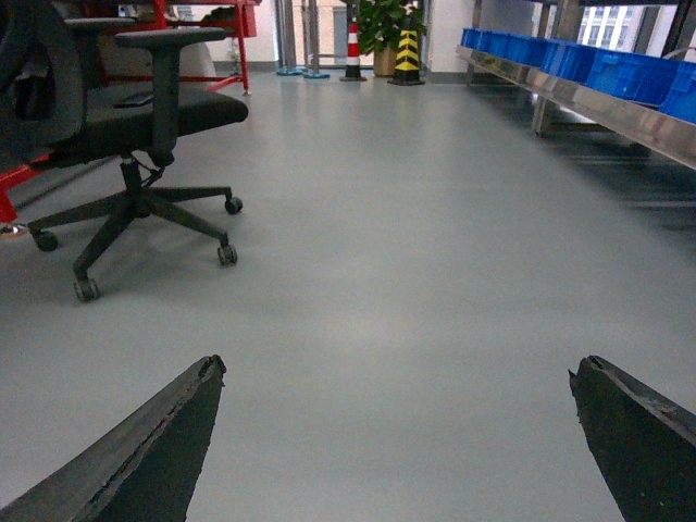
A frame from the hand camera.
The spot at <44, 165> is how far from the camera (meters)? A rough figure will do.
1.11 m.
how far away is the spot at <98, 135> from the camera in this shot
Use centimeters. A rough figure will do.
99 cm.
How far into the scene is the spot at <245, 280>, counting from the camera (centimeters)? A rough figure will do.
121 cm.
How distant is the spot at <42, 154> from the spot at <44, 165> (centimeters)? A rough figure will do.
4 cm.
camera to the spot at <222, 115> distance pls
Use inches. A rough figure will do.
47 in.
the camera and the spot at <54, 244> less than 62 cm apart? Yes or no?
No.
